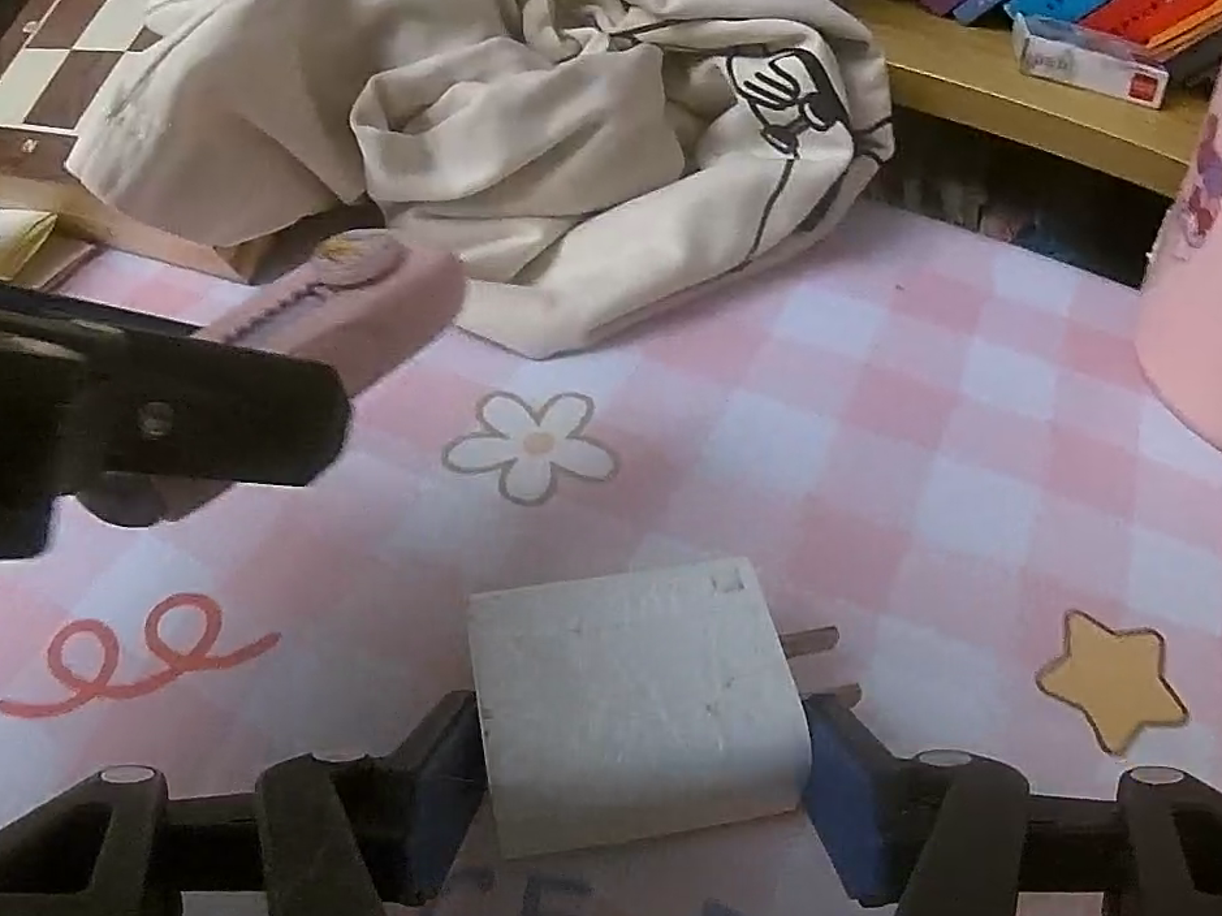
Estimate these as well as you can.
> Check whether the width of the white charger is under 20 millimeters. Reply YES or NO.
NO
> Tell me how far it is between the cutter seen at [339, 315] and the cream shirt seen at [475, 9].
136 millimeters
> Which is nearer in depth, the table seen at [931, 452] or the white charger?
the white charger
